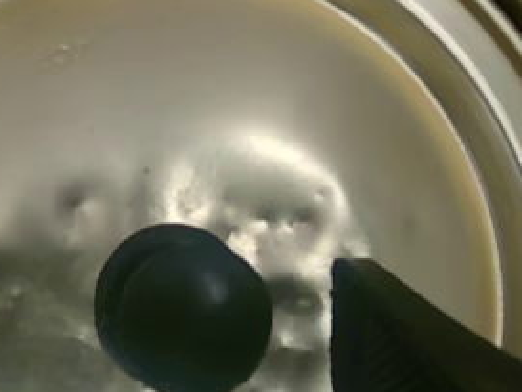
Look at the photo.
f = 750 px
**How wide should I open the fingers to get around the black knob? Use inches. Return JSON.**
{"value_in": 1.2}

